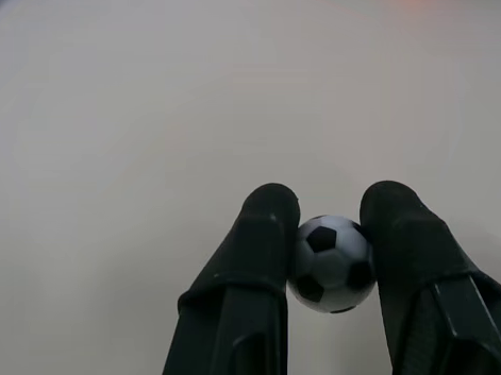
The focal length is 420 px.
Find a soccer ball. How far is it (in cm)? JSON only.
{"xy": [332, 261], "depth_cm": 8.2}
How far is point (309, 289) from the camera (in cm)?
8.3
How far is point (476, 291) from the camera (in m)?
0.061
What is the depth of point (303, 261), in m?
0.083
